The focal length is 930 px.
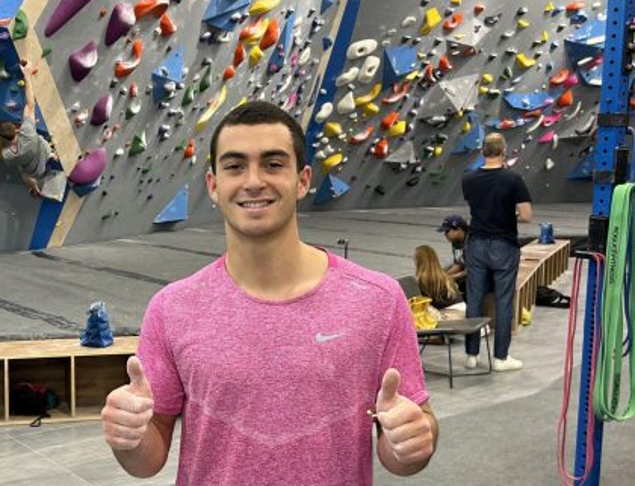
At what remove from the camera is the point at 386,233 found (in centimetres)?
1209

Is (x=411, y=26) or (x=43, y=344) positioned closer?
(x=43, y=344)

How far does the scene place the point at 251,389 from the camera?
1432 millimetres

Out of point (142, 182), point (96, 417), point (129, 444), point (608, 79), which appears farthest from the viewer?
point (142, 182)

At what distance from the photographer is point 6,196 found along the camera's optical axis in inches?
360

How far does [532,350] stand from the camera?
23.6 ft

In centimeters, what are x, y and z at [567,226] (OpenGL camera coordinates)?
(358, 23, -1366)

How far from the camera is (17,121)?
7964 millimetres

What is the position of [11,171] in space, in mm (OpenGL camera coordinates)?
(-2945, 686, -8878)

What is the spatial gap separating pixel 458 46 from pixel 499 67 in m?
1.26

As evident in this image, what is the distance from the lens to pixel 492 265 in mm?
6115

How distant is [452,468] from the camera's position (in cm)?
438

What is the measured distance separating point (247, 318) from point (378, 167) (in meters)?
14.0

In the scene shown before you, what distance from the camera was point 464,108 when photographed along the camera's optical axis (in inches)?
593

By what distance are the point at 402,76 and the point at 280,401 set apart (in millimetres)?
12654

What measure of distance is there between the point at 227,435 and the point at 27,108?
708cm

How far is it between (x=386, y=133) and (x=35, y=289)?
8.44 meters

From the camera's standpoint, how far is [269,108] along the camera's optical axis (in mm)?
1529

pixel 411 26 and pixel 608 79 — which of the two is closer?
pixel 608 79

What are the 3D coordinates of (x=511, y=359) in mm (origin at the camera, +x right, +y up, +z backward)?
(1335, -803, -6495)

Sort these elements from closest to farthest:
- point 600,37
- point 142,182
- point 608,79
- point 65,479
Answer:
point 608,79 < point 65,479 < point 142,182 < point 600,37

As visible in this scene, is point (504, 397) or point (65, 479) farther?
point (504, 397)

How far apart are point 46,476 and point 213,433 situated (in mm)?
3034
